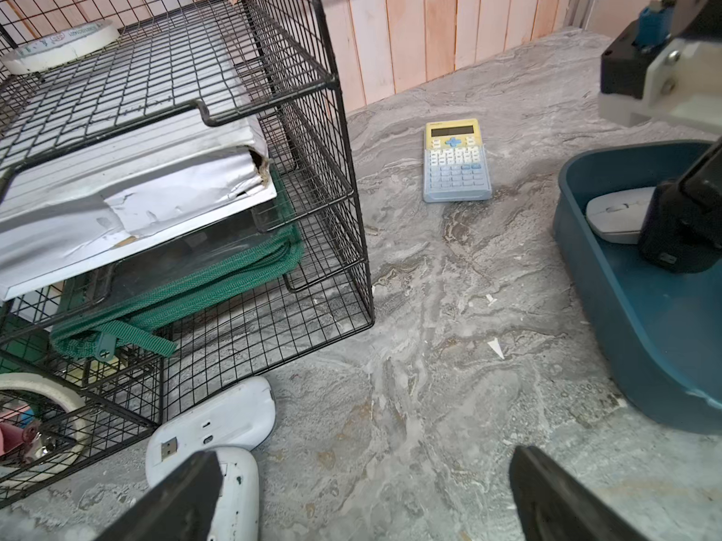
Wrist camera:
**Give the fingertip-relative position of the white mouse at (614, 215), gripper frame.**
right 24.8 centimetres, up 0.4 centimetres and forward 24.1 centimetres

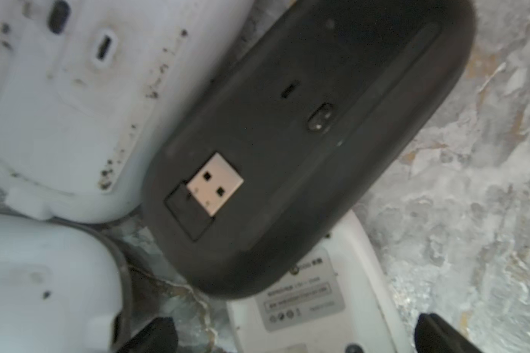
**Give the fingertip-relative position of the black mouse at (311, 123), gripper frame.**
right 0.4 centimetres, up 6.9 centimetres and forward 0.8 centimetres

